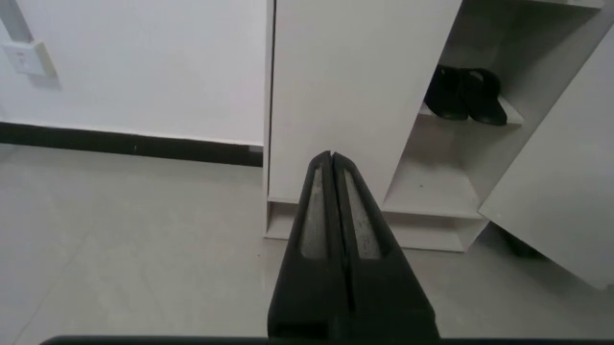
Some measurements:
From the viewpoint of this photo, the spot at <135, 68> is 33 inches away.
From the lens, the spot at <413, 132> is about 38 inches away.
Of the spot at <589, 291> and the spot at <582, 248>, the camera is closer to the spot at <582, 248>.
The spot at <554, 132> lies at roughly 24 inches from the camera.
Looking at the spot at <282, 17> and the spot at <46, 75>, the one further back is the spot at <46, 75>.
